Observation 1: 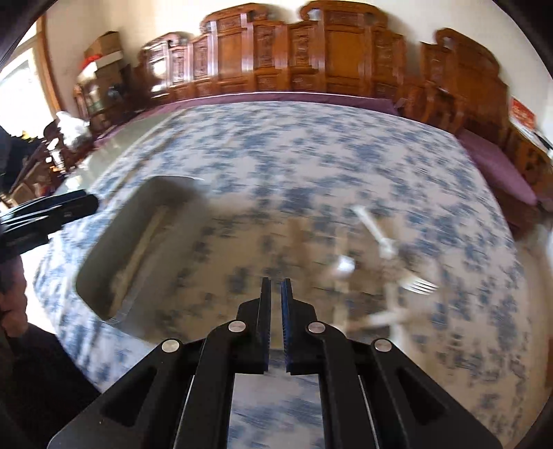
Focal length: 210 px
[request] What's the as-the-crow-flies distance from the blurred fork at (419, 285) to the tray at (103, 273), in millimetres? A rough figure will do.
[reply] 401 mm
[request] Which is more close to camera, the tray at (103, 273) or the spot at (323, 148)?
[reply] the tray at (103, 273)
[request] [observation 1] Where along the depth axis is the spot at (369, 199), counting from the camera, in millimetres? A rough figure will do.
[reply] 286 mm
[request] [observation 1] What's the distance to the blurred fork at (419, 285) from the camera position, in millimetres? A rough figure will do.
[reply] 195 mm
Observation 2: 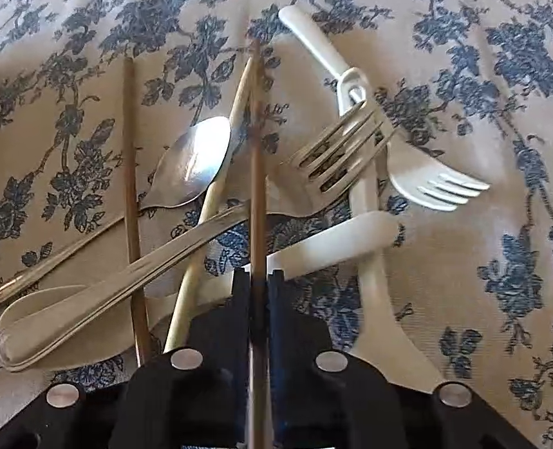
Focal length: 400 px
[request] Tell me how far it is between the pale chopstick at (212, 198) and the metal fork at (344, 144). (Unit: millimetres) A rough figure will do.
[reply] 59 mm
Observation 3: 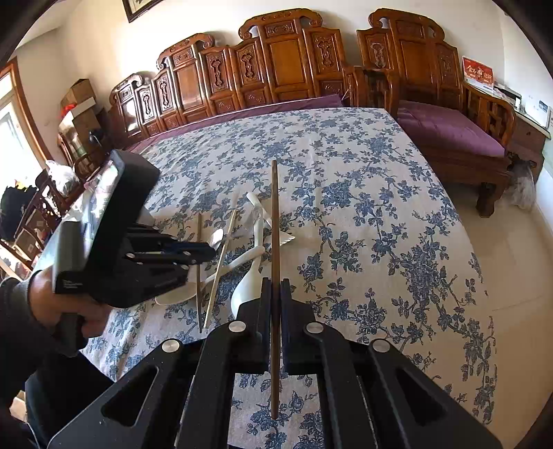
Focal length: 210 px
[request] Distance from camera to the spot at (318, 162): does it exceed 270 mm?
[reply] yes
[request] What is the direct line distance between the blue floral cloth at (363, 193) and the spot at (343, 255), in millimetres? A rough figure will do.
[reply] 122 mm
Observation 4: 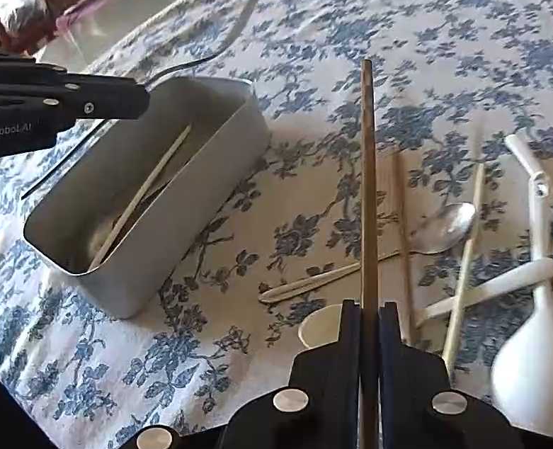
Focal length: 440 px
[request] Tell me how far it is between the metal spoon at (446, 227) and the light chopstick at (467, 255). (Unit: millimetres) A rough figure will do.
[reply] 30 mm
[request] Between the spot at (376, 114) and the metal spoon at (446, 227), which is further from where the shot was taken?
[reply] the spot at (376, 114)
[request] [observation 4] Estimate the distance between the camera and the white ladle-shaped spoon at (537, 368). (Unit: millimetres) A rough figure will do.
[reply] 173 mm
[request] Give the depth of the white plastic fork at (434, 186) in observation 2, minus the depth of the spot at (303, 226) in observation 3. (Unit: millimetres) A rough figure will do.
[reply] -138 mm
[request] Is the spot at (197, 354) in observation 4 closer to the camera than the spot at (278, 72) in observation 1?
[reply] yes
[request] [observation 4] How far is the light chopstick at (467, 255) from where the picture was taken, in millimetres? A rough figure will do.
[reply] 240 mm
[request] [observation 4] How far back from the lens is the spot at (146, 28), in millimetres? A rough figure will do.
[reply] 701 mm
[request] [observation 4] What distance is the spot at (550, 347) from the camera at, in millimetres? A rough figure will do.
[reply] 177 mm
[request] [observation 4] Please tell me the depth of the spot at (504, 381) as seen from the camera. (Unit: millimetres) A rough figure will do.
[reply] 182 mm
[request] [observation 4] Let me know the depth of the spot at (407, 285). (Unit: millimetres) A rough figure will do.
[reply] 247 mm
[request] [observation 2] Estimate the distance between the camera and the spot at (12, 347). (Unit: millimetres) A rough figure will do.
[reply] 118 mm
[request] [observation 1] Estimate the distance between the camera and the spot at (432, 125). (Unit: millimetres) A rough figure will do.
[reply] 530 mm
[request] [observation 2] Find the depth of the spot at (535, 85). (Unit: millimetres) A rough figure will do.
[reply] 175 mm
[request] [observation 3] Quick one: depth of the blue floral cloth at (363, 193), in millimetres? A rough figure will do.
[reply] 307 mm
